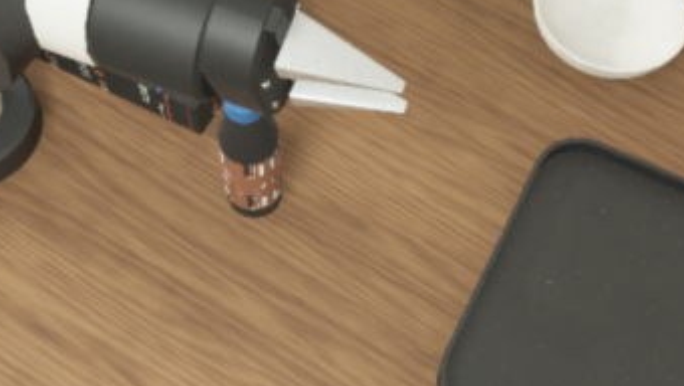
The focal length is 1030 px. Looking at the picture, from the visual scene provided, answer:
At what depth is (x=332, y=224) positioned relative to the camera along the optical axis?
2.851ft

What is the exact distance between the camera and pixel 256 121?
30.04 inches

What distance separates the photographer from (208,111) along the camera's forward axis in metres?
0.90

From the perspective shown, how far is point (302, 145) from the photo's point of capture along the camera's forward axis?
906 millimetres

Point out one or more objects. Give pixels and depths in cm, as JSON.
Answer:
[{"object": "bottle", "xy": [250, 161], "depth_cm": 78.9}, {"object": "bowl", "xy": [610, 13], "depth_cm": 98.0}]

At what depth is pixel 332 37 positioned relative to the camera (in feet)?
1.61

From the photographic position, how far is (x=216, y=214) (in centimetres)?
87.2
